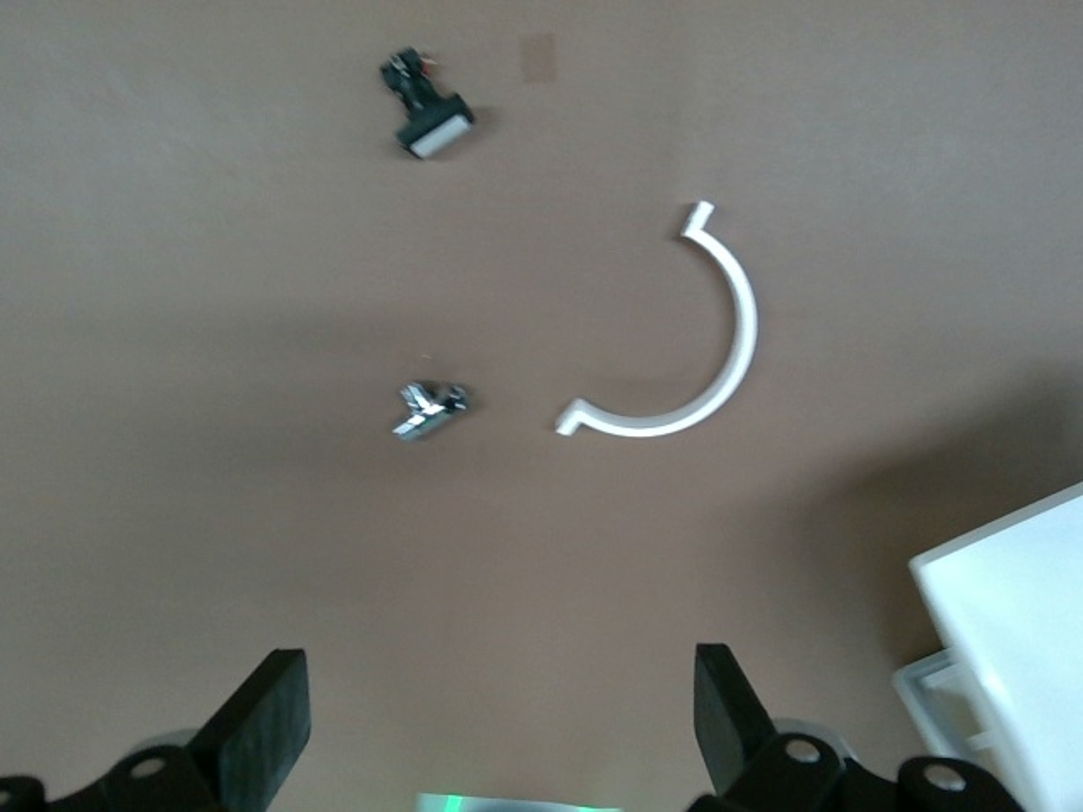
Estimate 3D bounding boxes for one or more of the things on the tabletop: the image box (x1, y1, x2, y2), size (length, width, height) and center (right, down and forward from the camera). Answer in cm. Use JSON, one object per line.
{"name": "black clamp", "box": [381, 47, 476, 159], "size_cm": [6.7, 4.8, 3.0], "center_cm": [-8.0, -20.5, 44.1]}
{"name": "white curved plastic part", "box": [557, 201, 758, 438], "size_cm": [19.2, 9.6, 1.6], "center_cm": [10.2, -4.1, 48.4]}

